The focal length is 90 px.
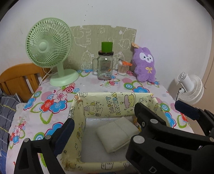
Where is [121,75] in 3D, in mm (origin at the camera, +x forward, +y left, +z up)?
(493, -83, 67)

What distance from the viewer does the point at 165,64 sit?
552mm

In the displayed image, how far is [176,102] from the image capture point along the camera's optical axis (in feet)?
0.396

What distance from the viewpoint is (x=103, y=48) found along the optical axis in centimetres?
36.2

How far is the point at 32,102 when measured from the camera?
0.896 ft

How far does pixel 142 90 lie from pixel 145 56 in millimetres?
201

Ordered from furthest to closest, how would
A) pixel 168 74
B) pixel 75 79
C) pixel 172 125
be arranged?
1. pixel 168 74
2. pixel 75 79
3. pixel 172 125

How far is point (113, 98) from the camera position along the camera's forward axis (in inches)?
7.82

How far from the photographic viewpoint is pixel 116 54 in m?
0.507

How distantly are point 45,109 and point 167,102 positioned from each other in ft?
1.658

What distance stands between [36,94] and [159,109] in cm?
48.4

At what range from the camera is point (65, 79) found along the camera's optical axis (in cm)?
39.5

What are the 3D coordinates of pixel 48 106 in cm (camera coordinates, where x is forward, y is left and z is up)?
(27.1, 22.1, -6.8)

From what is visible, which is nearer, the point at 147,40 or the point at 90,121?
the point at 90,121

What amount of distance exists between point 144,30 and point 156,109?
1.589ft

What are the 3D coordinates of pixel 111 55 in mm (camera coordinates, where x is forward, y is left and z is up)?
(379, -20, 142)

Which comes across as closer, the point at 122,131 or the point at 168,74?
the point at 122,131

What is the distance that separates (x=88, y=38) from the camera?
0.437 meters

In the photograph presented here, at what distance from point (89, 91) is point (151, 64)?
0.351 metres

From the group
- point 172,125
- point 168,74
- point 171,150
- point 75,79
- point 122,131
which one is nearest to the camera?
point 171,150

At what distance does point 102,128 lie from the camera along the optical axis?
19.2 cm

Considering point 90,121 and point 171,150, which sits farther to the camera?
point 90,121

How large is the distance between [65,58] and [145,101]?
32.7 centimetres
